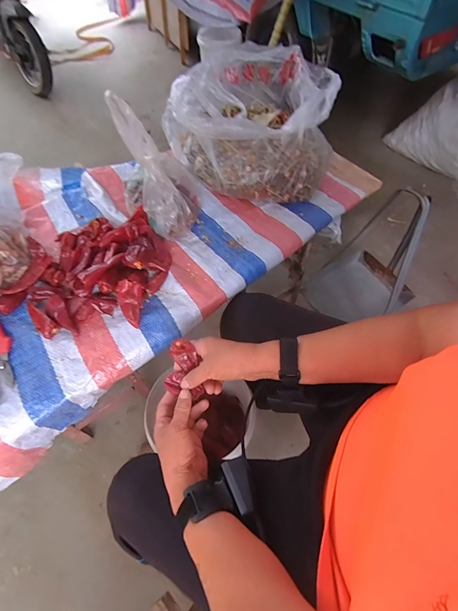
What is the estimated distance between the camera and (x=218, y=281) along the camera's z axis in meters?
0.59

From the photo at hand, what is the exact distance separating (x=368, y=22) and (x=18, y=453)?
1.70 m

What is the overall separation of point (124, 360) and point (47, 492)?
0.60 m

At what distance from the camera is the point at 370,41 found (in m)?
1.21

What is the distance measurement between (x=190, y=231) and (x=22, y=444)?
0.48 meters

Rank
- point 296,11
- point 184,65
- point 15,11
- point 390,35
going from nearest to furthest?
point 390,35 < point 296,11 < point 15,11 < point 184,65

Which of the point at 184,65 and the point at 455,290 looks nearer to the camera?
the point at 455,290

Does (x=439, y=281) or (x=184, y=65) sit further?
(x=184, y=65)

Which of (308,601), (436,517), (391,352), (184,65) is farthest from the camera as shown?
(184,65)

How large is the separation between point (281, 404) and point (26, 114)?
2318 millimetres

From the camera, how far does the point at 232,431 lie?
0.82 m

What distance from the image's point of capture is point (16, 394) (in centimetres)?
48.6

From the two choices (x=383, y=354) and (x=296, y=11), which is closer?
(x=383, y=354)

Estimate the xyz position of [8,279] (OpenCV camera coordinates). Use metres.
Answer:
(-0.396, -0.047, 0.568)

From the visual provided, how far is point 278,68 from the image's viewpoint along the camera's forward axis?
741mm

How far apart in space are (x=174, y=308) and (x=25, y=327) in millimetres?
259

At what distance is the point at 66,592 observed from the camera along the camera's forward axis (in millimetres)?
727

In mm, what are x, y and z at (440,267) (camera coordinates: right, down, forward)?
(795, -143, 1193)

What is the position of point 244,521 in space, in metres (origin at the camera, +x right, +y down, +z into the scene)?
(0.017, 0.237, 0.349)

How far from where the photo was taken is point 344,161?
2.603ft

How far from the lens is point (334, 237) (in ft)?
4.24

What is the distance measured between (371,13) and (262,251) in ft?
3.94

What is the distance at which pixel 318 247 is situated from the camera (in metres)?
1.29
